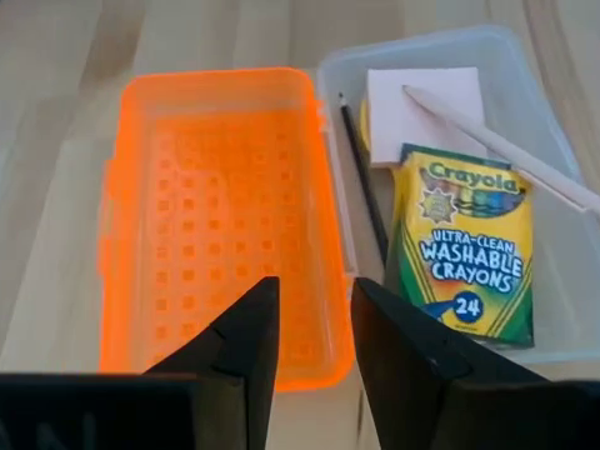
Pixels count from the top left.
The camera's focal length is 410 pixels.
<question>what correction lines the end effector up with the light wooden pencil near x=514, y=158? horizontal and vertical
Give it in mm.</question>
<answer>124 millimeters right, 15 millimeters up</answer>
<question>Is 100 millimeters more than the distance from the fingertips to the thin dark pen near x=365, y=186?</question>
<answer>no</answer>
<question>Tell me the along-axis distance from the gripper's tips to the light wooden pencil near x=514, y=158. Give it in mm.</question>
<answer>135 millimeters</answer>
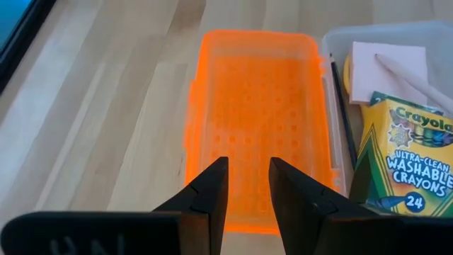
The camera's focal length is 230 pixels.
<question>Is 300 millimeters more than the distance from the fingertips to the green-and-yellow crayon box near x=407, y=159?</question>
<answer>yes</answer>
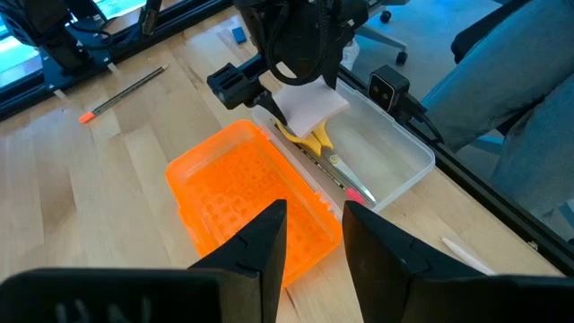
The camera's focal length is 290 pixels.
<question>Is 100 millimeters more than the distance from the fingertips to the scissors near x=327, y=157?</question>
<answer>no</answer>
